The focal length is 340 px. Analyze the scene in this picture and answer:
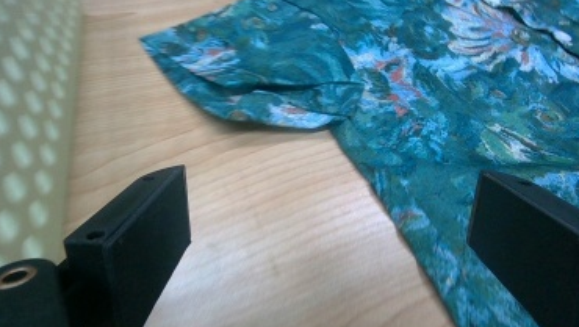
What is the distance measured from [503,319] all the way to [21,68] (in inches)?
8.20

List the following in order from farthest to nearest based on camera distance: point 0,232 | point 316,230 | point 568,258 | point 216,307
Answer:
point 316,230
point 216,307
point 0,232
point 568,258

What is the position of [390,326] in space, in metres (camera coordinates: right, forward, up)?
(0.036, 0.122, -0.058)

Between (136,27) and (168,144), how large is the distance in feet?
0.425

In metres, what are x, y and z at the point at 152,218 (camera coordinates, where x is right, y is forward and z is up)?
(-0.031, 0.076, -0.012)

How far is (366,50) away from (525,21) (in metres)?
0.143

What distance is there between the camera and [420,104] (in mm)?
198

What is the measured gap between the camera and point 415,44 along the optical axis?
0.243m

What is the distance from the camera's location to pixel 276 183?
0.162 m

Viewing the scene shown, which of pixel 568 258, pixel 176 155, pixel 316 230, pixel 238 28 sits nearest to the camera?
pixel 568 258

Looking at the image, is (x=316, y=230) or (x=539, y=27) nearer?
(x=316, y=230)

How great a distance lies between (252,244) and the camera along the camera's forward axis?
0.142m

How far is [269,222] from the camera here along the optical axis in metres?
0.149

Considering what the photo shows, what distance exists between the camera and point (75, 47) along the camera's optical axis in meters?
0.219

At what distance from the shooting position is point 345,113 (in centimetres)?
18.9

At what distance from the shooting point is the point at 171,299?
12.7cm

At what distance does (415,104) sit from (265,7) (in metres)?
0.151

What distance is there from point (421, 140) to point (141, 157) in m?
0.145

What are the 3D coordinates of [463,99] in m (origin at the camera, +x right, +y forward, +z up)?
(0.105, 0.201, 0.039)

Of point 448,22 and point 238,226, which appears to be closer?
point 238,226

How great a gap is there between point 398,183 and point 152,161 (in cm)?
12.0

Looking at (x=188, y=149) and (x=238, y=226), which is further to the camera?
(x=188, y=149)

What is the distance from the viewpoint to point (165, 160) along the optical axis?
0.170 metres
